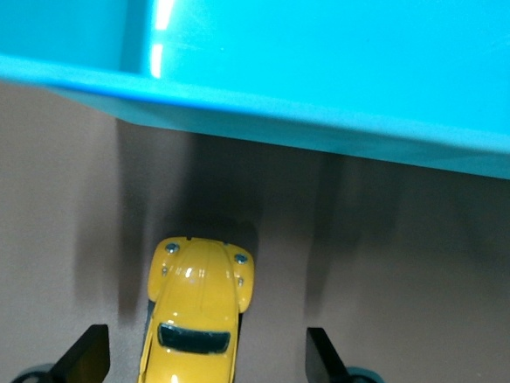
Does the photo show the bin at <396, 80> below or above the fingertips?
The bin at <396, 80> appears above the fingertips in the photo.
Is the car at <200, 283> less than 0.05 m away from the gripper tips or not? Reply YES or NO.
YES
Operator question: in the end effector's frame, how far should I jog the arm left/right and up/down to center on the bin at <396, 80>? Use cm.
You'd move 10.4 cm right and 12.9 cm up.
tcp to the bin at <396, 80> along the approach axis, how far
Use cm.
Roughly 4.0 cm ahead of the tips.
